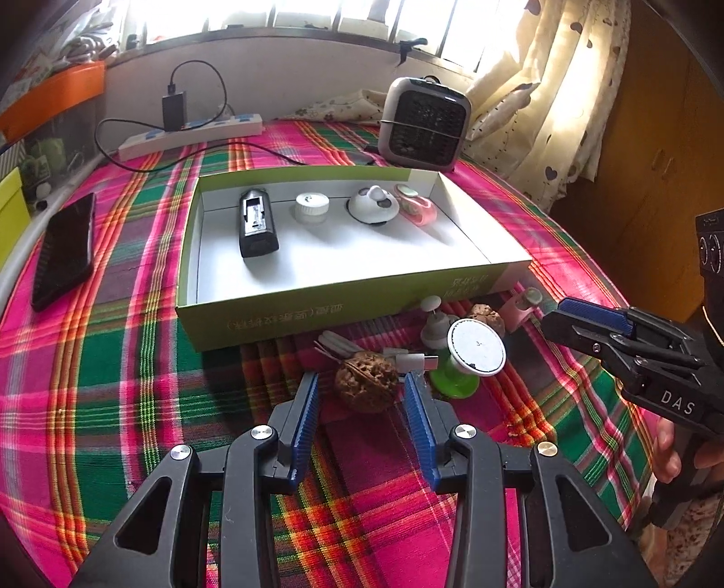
Operator: What's the front-to-back distance from point (552, 292) to point (345, 97), relative to the camera (millimeters)? A rough figure will do. Format: JSON
Robot: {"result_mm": 227}
Operator: What's the distance from my viewpoint to point (406, 479) (millimeters)? A rough figure will do. Format: JSON
Robot: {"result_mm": 110}
Operator: Need to know the nearer one: point (156, 397) or point (147, 319). Format: JSON
Robot: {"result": "point (156, 397)"}
Operator: Tell me the distance from the camera to point (250, 115). Measure in millimeters. A rough figure will do. Format: JSON
Robot: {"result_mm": 374}
